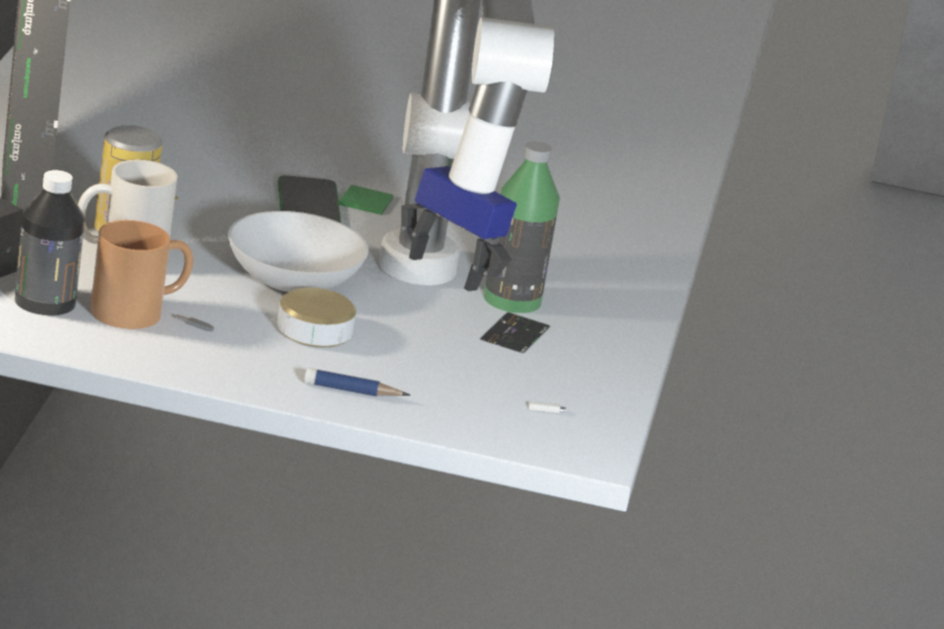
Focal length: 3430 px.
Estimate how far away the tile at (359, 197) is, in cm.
419.2
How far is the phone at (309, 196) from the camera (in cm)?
410.5
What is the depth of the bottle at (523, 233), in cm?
400.5
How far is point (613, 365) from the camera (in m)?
3.827
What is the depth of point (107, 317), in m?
3.728
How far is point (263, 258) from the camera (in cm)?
392.2
